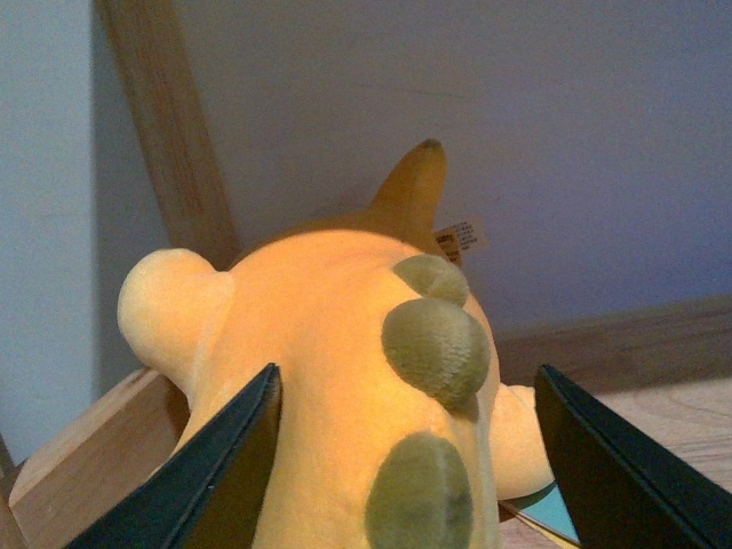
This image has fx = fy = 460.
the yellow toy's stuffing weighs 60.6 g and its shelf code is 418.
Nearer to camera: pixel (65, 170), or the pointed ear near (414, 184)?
pointed ear near (414, 184)
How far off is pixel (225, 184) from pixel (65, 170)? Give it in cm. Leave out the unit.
12.5
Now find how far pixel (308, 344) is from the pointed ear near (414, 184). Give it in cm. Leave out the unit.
21.6
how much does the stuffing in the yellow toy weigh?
the stuffing weighs 60.6 g.
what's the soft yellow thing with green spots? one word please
plush
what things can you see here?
plush toys, a tag, wooden boards, a wall, gripper fingers
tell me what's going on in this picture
a yellow plush toy with green bumps sits between two dark gripper fingers, with an orange pointed plush shape, wooden boards and a greyish wall behind it.
